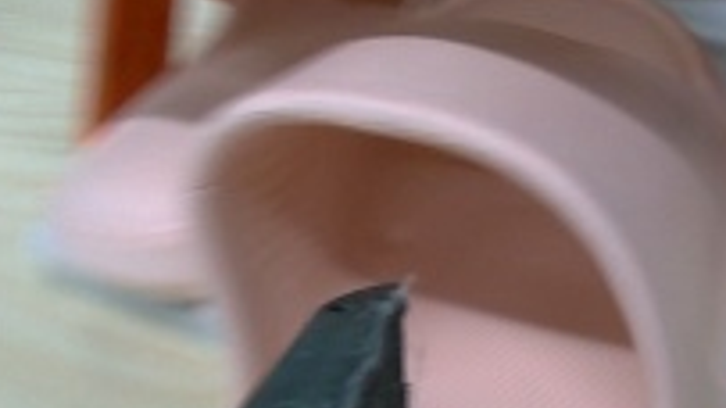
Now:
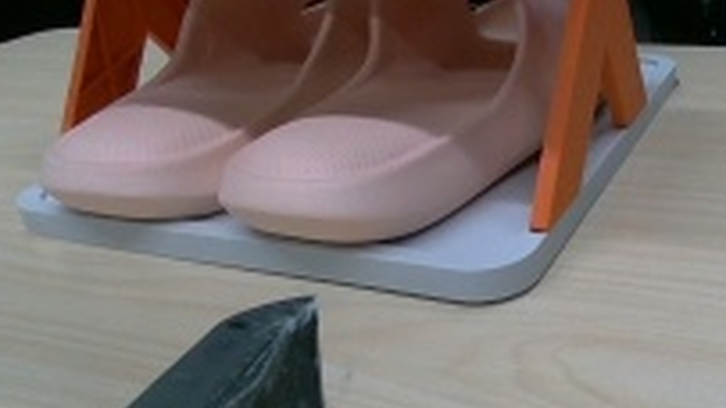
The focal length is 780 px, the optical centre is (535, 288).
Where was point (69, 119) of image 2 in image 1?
[93, 119]
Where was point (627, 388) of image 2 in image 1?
out of view
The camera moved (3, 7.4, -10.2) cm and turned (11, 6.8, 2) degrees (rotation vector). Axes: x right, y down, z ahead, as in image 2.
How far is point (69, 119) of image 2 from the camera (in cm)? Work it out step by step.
Same point in image 1: (93, 119)
Lens distortion: small
With the camera's turn undone = (93, 119) rotated by (-11, -6.8, -2) degrees = (-31, 282)
Shift in y = 282 - 119 = 163 px
Pixels from centre = 282 - 288 = -6 px
Depth = (focal length × move down - pixels from centre × move ahead) / shift = (780 × 7.4 - (-6) × (-10.2)) / 163 = (5772 - 61.2) / 163 = 5710.8 / 163 = 35.0 cm
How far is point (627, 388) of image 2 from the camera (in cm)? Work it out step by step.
Same point in image 1: out of view, so can't triangulate
Depth ≈ 22.0 cm
